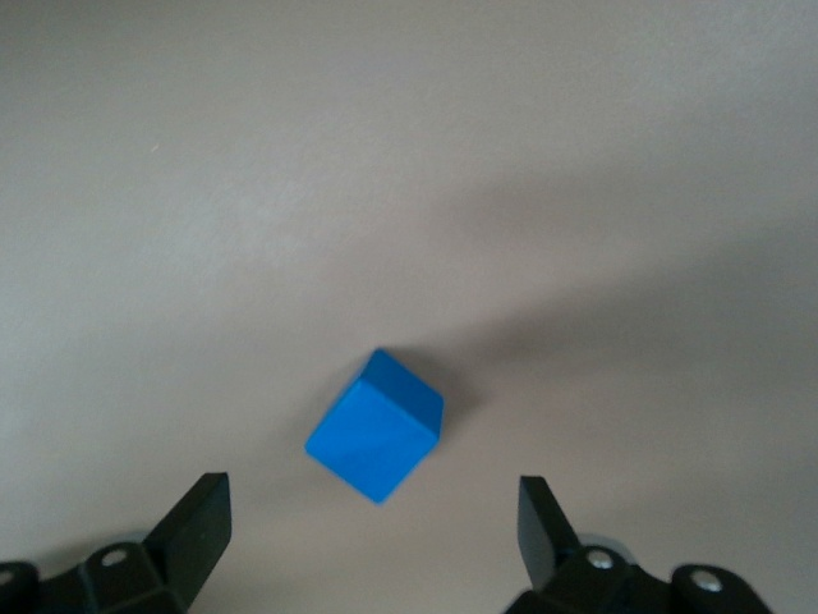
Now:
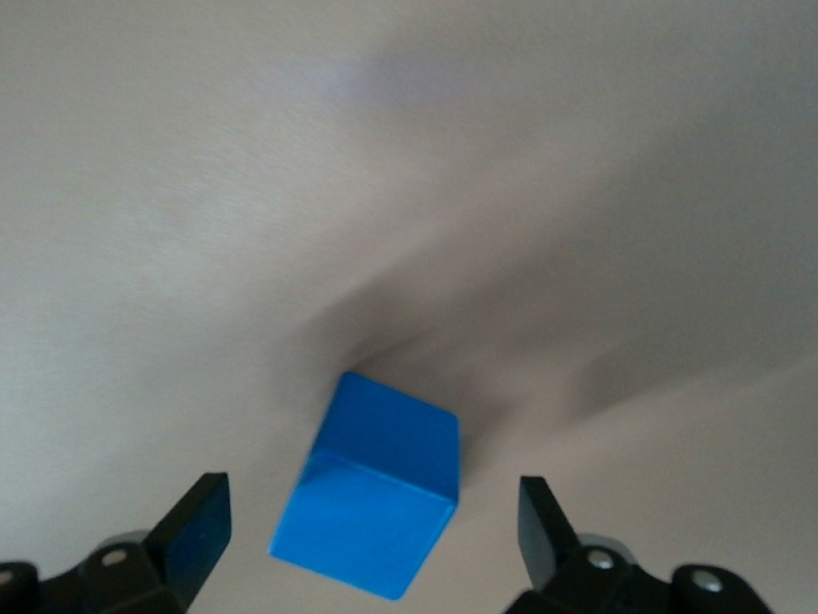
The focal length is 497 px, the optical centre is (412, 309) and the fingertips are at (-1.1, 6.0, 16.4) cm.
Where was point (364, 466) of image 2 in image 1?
[385, 397]
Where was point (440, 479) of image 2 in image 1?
[430, 420]
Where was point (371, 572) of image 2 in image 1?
[368, 476]
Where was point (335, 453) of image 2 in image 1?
[369, 386]
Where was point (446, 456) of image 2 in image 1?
[435, 412]
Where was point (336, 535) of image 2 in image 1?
[353, 443]
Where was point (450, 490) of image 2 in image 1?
[435, 427]
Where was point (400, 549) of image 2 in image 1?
[392, 463]
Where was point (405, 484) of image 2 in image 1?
[408, 417]
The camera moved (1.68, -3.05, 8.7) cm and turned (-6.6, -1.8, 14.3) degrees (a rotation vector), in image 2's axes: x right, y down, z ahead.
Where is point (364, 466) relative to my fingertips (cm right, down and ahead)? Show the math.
Same point in image 1: (385, 397)
Lens distortion: small
Without the rotation = (385, 397) rotated by (6.6, 1.8, -14.3) degrees = (416, 341)
Parallax in y = 341 − 466 = -125 px
Pixels from centre = 341 − 309 = 32 px
Depth = (focal length × move down − pixels from centre × move ahead) ÷ parallax = (497 × (-3.05) − 32 × 8.7) ÷ (-125) = (-1515.85 − 278.4) ÷ (-125) = -1794.25 ÷ (-125) = 14.4 cm
Right of the camera = (x − centre x) × depth ÷ focal length = (364 − 412) × 14.4 ÷ 497 = -1.4 cm
Down from the camera = (y − centre y) × depth ÷ focal length = (466 − 309) × 14.4 ÷ 497 = 4.5 cm
From the fingertips = (right, down, depth) − fingertips = (-1.4, 4.5, 14.4) − (-1.1, 6.0, 16.4) = (-0.3, -1.5, -2.0) cm
Would closing now pinch that exact spot? maybe
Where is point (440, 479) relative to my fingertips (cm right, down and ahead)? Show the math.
Same point in image 1: (430, 420)
Lens distortion: small
Without the rotation = (430, 420) rotated by (6.6, 1.8, -14.3) degrees = (464, 352)
Parallax in y = 352 − 479 = -127 px
Pixels from centre = 352 − 309 = 43 px
Depth = (focal length × move down − pixels from centre × move ahead) ÷ parallax = (497 × (-3.05) − 43 × 8.7) ÷ (-127) = (-1515.85 − 374.1) ÷ (-127) = -1889.95 ÷ (-127) = 14.9 cm
Right of the camera = (x − centre x) × depth ÷ focal length = (440 − 412) × 14.9 ÷ 497 = 0.8 cm
Down from the camera = (y − centre y) × depth ÷ focal length = (479 − 309) × 14.9 ÷ 497 = 5.1 cm
From the fingertips = (right, down, depth) − fingertips = (0.8, 5.1, 14.9) − (-1.1, 6.0, 16.4) = (1.9, -0.9, -1.5) cm
Would closing now pinch that exact spot? yes
